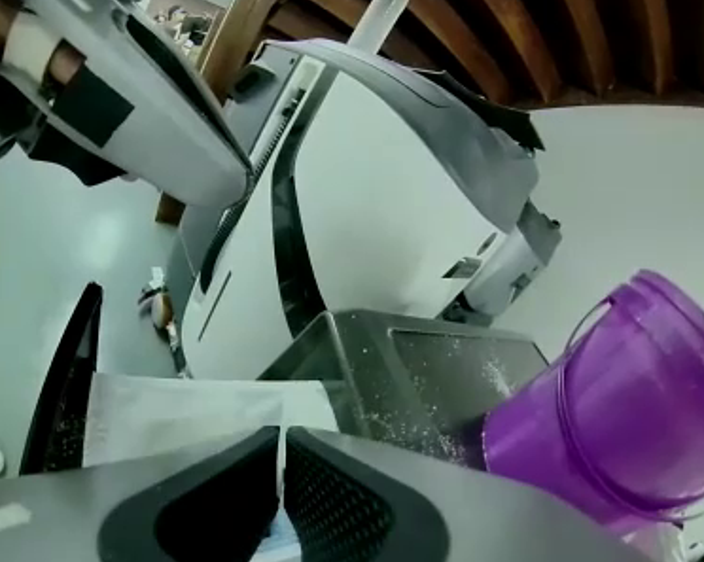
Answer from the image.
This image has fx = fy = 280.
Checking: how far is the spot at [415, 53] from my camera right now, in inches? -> Relative to the camera, the spot at [415, 53] sits at a depth of 49.6 inches.
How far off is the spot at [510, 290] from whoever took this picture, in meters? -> Along the camera's viewing axis, the spot at [510, 290] is 1.064 meters out.
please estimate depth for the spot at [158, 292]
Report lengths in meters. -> The camera sees the spot at [158, 292] at a depth of 0.923 meters.
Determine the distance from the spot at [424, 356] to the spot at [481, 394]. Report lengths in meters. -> The straight-line distance between the spot at [424, 356] and the spot at [481, 394] is 0.074 meters.
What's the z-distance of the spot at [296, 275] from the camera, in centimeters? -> Seen from the camera, the spot at [296, 275] lies at a depth of 46.6 centimeters.
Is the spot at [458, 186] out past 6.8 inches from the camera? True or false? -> true
